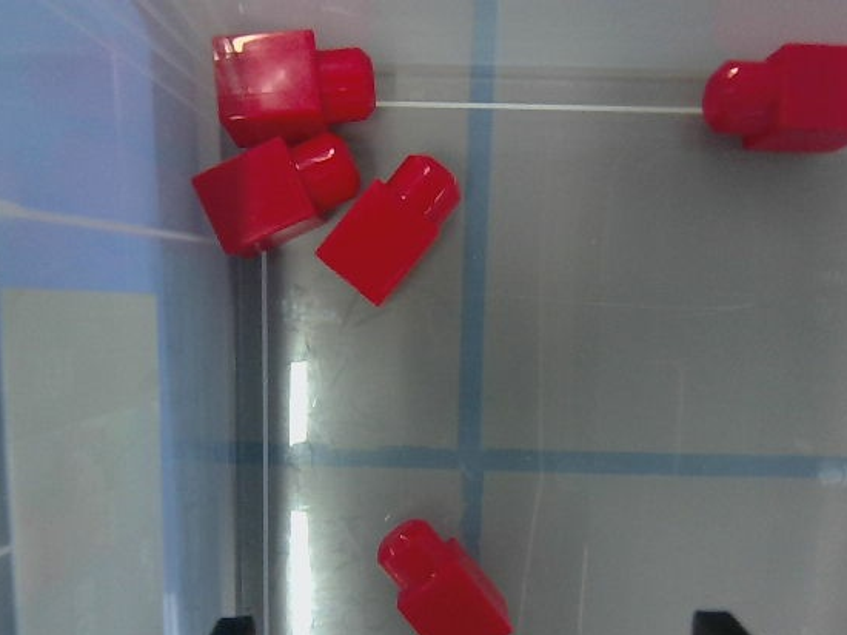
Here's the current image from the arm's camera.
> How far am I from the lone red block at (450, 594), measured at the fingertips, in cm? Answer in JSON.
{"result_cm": 12.8}
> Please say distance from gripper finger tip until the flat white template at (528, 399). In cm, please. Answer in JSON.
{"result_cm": null}
